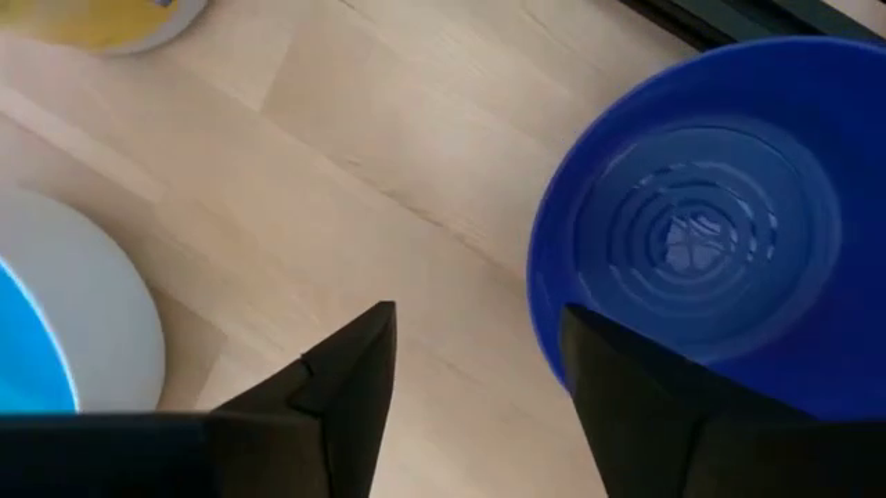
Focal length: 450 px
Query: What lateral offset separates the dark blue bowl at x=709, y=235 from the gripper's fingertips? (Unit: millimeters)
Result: 88 mm to the right.
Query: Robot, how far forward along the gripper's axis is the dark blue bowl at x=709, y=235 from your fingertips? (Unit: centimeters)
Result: 6.1 cm.
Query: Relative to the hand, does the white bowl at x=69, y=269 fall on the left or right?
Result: Left.
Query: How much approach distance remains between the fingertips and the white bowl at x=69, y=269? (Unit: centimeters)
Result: 5.0 cm.
